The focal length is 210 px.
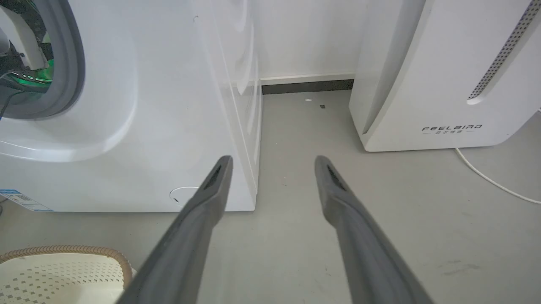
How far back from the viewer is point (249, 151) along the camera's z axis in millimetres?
421

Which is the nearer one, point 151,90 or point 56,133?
point 151,90

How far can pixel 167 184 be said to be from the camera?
0.399 metres

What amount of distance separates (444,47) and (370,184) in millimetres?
331

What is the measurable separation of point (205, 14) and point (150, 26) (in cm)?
5.1

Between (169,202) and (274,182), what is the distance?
0.848 feet

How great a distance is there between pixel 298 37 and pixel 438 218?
2.124 feet

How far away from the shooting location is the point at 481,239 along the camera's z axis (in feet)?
1.386

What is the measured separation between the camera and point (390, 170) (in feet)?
1.837

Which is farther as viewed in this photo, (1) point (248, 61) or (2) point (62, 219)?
(2) point (62, 219)

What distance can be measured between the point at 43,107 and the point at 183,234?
374 mm

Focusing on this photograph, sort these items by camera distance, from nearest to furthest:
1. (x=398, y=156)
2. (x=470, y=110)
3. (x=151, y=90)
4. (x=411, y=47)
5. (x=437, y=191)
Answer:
(x=151, y=90) < (x=411, y=47) < (x=470, y=110) < (x=437, y=191) < (x=398, y=156)

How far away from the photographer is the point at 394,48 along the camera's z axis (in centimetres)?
40.1

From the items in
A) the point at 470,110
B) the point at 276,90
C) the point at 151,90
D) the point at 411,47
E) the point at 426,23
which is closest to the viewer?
the point at 151,90

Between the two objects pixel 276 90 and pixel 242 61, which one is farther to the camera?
pixel 276 90

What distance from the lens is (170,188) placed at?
412 mm

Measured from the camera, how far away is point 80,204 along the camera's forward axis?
482 millimetres

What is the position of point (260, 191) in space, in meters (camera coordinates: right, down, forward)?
(-0.025, 0.108, 0.548)

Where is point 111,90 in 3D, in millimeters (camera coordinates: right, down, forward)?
(-204, -77, 264)

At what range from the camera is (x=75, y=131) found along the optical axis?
1.056ft

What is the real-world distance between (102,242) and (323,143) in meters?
0.640

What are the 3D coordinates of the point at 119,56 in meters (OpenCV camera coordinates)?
(-0.169, -0.106, 0.230)

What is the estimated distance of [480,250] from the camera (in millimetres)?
408
